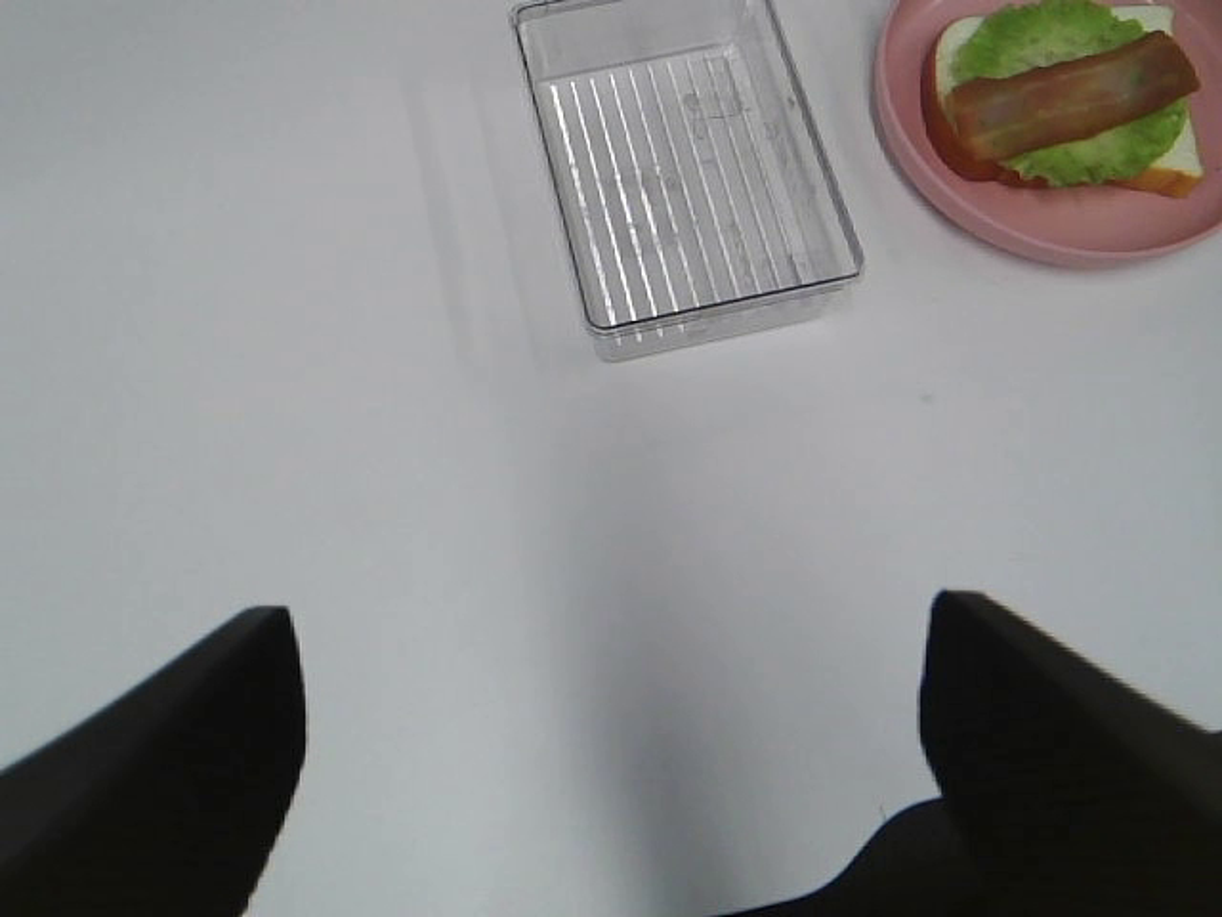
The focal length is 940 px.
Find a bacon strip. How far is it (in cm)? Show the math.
Pixel: (1072, 100)
Edge pixels: (957, 128), (1191, 65)
Apparent size = √((1191 - 957)² + (128 - 65)²) = 242 px
True size ≈ 12.4 cm
Depth = focal length · true size / apparent size = 940 · 12.4 / 242 = 48.2 cm
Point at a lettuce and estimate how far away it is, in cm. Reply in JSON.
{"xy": [1016, 39], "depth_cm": 50.1}
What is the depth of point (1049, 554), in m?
0.437
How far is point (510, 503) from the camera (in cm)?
44.5
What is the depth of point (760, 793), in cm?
40.1
